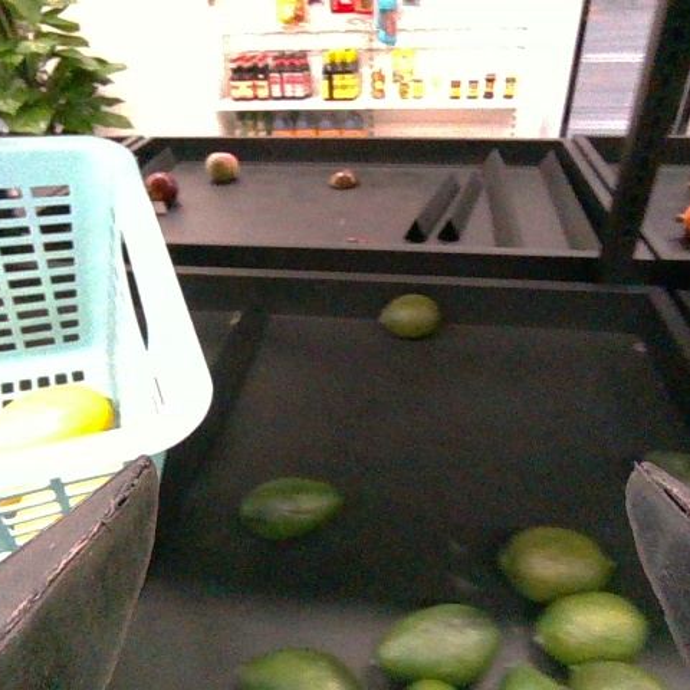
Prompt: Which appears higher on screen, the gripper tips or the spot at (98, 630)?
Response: the gripper tips

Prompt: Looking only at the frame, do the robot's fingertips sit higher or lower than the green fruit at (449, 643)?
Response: higher

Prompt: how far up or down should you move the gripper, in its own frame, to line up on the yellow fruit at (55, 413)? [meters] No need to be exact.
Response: down 0.15

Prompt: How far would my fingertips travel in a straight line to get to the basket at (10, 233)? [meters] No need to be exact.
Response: 0.41

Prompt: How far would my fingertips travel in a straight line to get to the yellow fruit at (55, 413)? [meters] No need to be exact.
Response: 0.33

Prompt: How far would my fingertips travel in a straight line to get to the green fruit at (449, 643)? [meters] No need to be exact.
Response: 0.39

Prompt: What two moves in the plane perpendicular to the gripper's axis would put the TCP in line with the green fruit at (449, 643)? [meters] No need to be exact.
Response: right 0.07 / down 0.34

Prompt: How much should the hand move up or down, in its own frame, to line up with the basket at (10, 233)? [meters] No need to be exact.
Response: down 0.06

